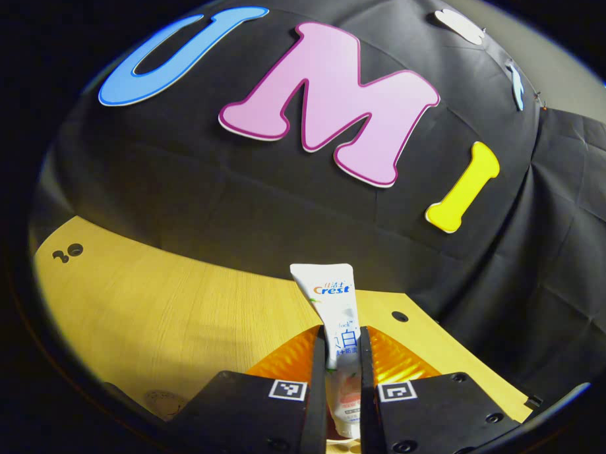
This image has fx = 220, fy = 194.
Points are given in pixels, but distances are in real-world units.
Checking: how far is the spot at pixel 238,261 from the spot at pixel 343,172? Looks like 32.2 centimetres.
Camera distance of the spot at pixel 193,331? The depth is 26.8 centimetres.
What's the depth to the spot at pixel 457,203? About 45.9 centimetres from the camera.
